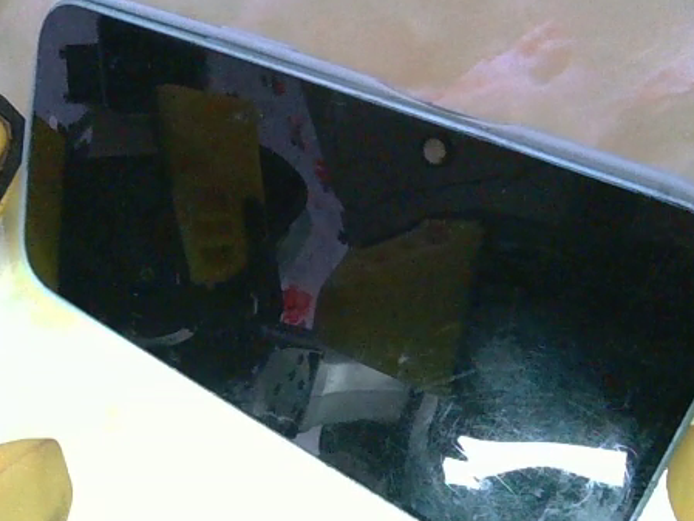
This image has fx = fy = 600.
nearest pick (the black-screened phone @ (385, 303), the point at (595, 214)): The point at (595, 214).
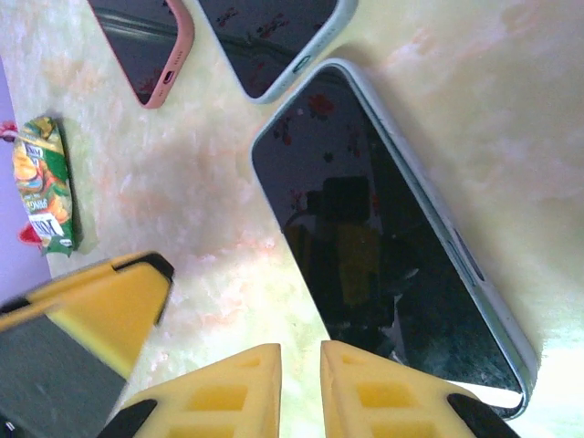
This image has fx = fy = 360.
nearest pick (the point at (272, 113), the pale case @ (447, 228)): The pale case @ (447, 228).
